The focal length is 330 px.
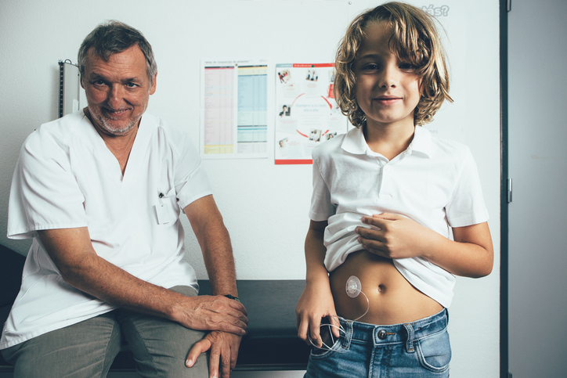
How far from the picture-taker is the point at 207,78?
161cm

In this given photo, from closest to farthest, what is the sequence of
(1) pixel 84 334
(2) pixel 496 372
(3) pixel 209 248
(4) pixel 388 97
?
(4) pixel 388 97
(1) pixel 84 334
(3) pixel 209 248
(2) pixel 496 372

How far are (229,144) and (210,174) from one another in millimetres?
176

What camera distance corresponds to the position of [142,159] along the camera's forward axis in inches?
42.6

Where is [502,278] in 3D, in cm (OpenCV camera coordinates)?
(105, 43, 157)

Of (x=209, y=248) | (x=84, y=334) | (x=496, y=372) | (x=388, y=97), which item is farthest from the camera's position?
(x=496, y=372)

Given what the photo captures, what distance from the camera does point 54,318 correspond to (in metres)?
0.87

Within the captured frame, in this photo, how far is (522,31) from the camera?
5.01 ft

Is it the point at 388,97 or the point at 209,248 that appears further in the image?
the point at 209,248

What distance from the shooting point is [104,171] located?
1006 mm

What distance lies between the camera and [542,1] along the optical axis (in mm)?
1502

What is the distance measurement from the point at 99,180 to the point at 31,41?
115 cm

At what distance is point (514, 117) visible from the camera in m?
1.55

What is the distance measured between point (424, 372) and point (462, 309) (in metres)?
1.08

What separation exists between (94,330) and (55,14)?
1566 mm

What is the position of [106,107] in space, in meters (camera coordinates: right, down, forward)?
(-0.56, -0.26, 1.03)

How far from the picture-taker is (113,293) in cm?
89

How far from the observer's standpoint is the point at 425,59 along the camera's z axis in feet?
2.40

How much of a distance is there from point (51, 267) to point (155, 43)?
1139 millimetres

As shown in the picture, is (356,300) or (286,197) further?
(286,197)

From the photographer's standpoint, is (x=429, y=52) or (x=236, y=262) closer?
(x=429, y=52)

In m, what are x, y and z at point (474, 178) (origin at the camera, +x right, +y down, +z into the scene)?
(0.43, -0.02, 0.74)

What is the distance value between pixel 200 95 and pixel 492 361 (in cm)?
191
